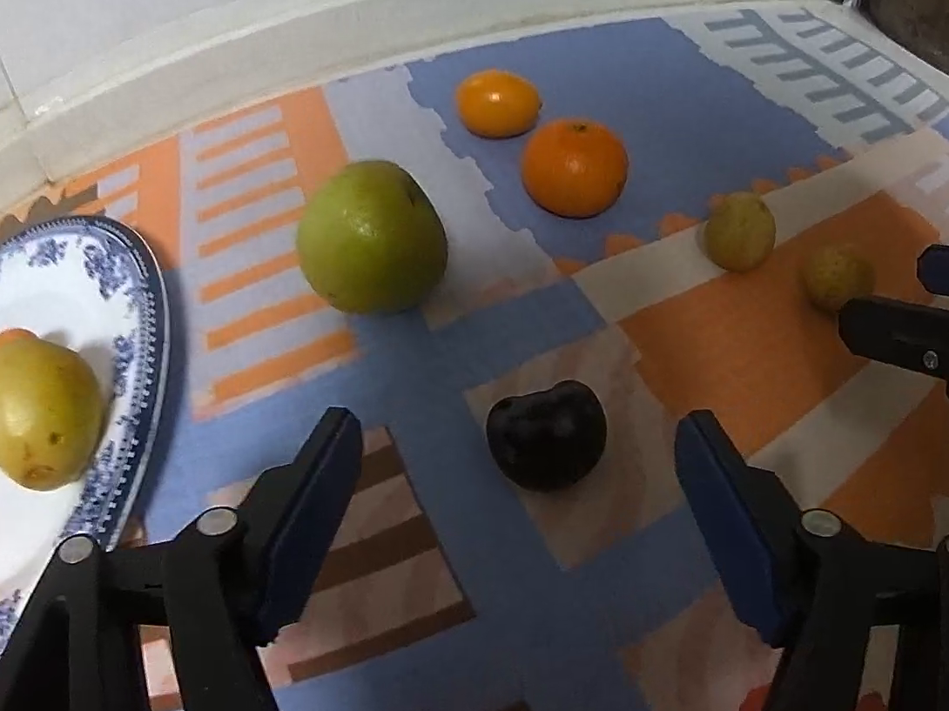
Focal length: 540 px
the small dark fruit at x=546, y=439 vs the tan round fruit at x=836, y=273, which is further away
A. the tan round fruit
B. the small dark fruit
A
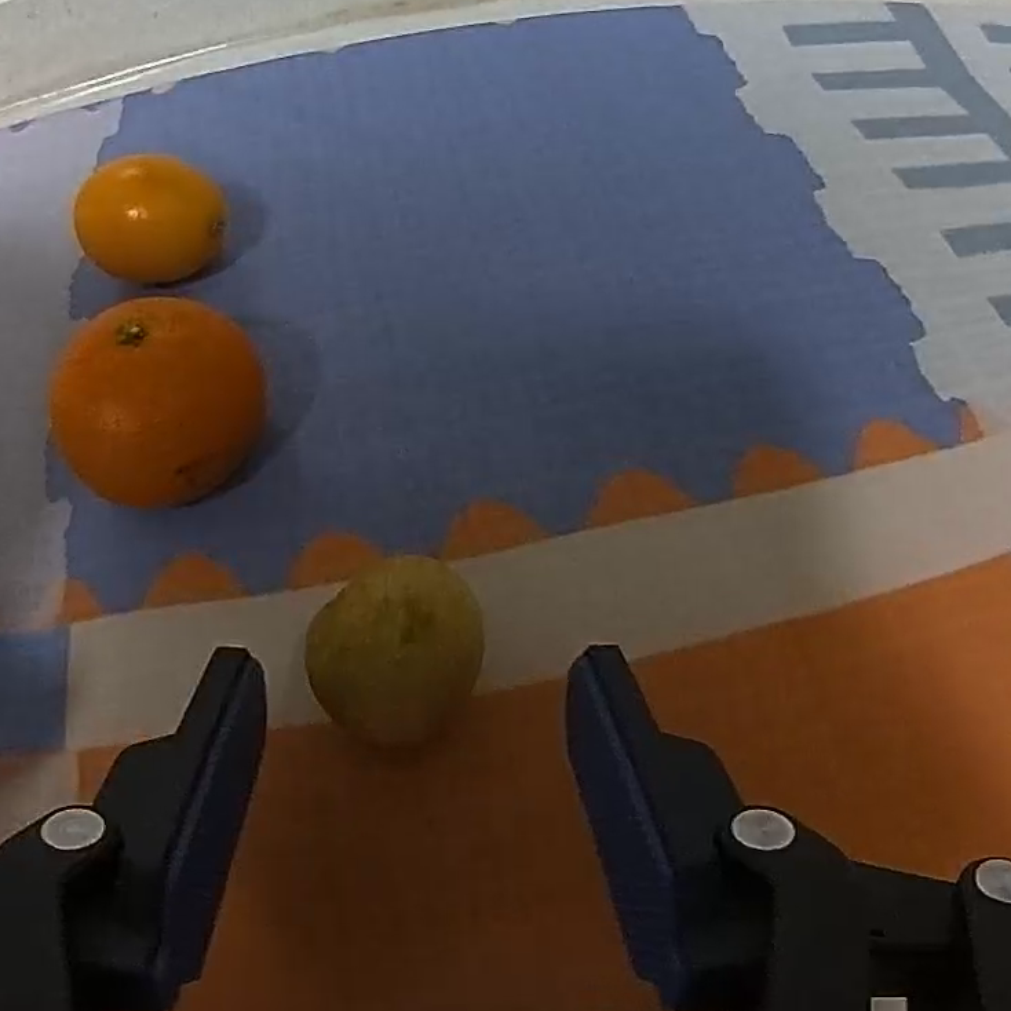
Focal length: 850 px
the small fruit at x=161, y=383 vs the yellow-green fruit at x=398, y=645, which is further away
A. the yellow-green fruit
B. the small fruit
B
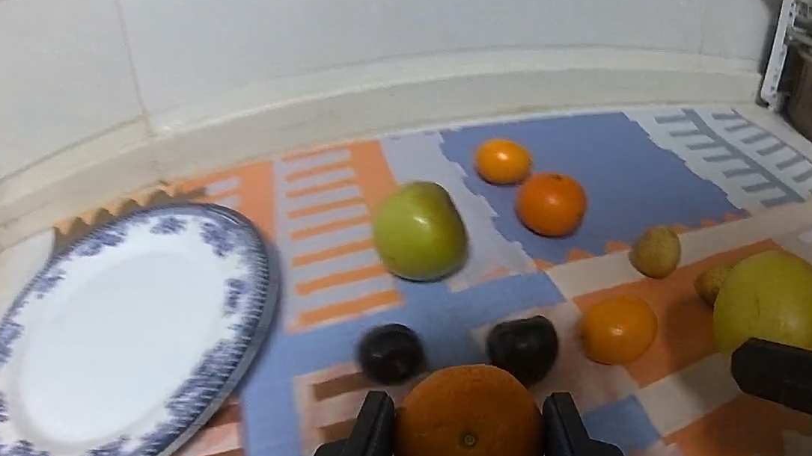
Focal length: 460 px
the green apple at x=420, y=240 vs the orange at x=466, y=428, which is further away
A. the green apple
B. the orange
A
